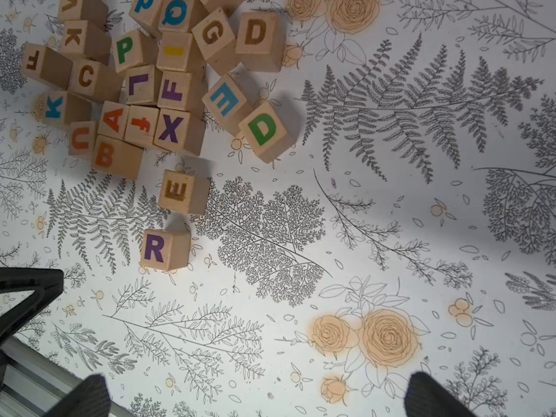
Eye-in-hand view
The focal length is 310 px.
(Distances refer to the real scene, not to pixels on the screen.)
(1) I'd like to know the distance between point (311, 357) and point (58, 138). A rough figure will do. Say it as you would aloud.
Solution: thirty-three centimetres
(2) What depth does the camera see point (398, 332) at? A rough figure will do. Say it as you would aloud.
Solution: twenty-three centimetres
(3) Say how far point (55, 151) is from point (398, 332). A rough figure will do. Say it as you would aloud.
Solution: thirty-seven centimetres
(4) Of point (311, 357) and point (58, 138), which is a longer way from the camera?
Solution: point (58, 138)
(5) Depth estimate for point (68, 96), please. A rough figure will do. Say it as you would aloud.
Solution: twenty-eight centimetres
(6) What's the camera depth reading for point (55, 151)? A rough figure will do. Say it as you would aloud.
Solution: thirty-one centimetres
